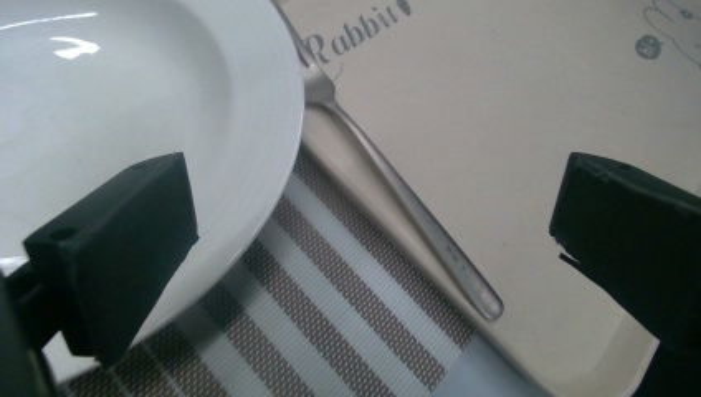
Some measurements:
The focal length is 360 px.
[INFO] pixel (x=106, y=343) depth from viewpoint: 2.4 in
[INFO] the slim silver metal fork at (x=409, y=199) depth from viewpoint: 7.0 in
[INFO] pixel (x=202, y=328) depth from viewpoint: 5.5 in
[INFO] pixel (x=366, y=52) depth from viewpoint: 8.4 in
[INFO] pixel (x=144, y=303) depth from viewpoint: 2.8 in
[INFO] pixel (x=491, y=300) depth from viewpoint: 6.4 in
